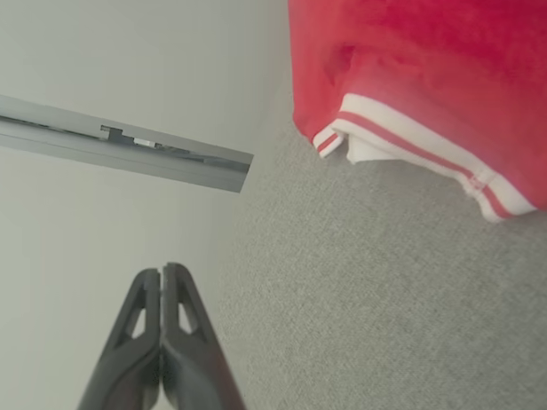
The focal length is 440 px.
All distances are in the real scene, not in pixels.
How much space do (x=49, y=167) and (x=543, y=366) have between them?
0.64 m

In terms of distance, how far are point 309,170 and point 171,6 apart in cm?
39.4

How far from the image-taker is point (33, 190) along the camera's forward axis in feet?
2.05

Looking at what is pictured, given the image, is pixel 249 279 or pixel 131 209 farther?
pixel 131 209

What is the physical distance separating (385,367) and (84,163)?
558 mm

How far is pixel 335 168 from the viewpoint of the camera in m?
0.28

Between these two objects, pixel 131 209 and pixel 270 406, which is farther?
pixel 131 209

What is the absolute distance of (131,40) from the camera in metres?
0.58

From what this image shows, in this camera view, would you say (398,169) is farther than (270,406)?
No

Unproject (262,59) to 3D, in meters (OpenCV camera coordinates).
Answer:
(-0.017, -0.213, 0.655)

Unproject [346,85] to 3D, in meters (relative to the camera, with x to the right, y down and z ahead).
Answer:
(0.032, -0.055, 0.216)

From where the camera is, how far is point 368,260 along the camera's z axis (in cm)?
24.0

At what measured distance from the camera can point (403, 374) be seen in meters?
0.21

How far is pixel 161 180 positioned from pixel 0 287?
34.5 cm

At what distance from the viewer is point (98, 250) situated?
0.71m

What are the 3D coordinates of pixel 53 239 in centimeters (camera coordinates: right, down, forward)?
(-36.3, 5.9, 67.1)

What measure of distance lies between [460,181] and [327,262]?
99 millimetres

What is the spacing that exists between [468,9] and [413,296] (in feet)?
0.38

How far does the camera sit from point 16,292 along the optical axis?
0.69 m

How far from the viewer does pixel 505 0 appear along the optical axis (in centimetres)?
17.0

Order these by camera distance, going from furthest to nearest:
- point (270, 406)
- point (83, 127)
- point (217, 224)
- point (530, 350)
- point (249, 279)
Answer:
point (217, 224), point (83, 127), point (249, 279), point (270, 406), point (530, 350)

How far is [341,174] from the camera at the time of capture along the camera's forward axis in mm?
276

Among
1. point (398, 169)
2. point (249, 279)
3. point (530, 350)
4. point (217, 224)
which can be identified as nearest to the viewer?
point (530, 350)
